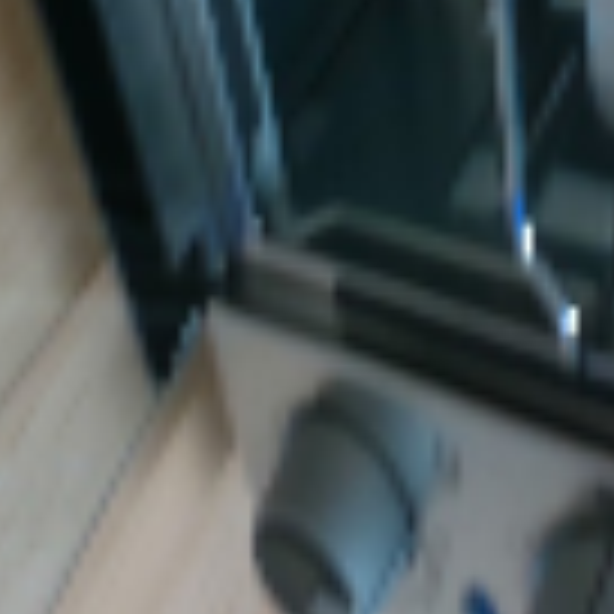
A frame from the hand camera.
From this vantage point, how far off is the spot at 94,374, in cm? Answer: The depth is 25.8 cm.
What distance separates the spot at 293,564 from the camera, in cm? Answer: Maybe 23.6 cm.
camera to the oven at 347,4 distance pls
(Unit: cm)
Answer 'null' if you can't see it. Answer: 27.2 cm or so.
